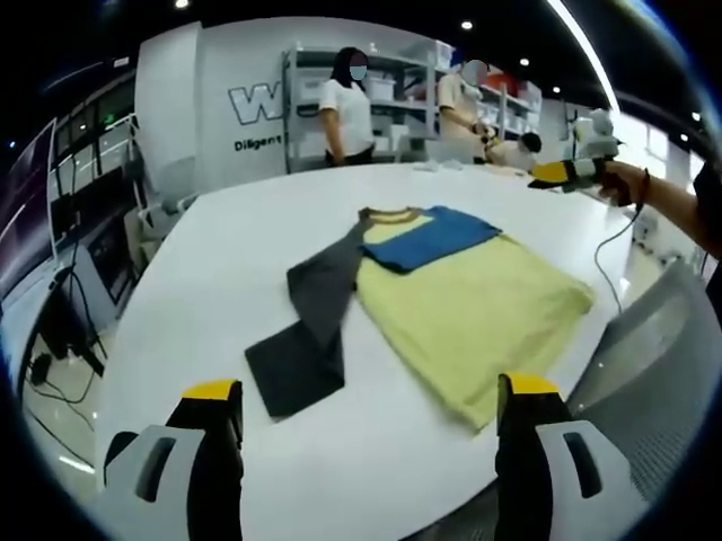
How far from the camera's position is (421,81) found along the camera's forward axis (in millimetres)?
2324

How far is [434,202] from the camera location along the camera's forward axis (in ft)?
2.036

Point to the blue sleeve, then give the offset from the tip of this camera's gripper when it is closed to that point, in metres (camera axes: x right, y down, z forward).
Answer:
(434, 234), offset (0.127, -0.115, 0.298)

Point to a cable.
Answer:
[597, 255]

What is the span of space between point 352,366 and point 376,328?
0.175 feet

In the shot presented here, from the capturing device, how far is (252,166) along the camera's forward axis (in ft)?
7.315

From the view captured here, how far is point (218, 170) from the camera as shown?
2.057 meters

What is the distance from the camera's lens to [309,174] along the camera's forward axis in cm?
99.0

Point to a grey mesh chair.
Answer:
[666,362]

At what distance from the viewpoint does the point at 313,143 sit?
198.1 cm

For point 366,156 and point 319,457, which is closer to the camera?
point 319,457

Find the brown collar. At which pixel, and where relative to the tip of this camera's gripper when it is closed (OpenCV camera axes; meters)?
[392,215], offset (0.057, -0.168, 0.384)

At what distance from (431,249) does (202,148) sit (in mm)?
2657

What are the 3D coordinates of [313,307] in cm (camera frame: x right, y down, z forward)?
(-6.1, 4.2, 26.7)

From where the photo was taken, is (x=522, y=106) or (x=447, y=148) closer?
(x=447, y=148)

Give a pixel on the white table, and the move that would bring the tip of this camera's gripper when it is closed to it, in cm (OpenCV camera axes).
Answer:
[214,259], offset (-27.3, -7.0, 24.9)

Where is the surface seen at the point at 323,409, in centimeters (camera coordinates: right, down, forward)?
(-3.5, 11.3, 16.9)

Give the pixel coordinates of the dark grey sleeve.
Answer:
(305, 327)

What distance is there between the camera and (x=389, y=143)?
2.295 meters

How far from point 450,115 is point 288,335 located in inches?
67.25

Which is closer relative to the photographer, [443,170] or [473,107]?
[443,170]

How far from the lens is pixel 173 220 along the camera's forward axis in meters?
1.602

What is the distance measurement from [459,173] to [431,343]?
111.3cm
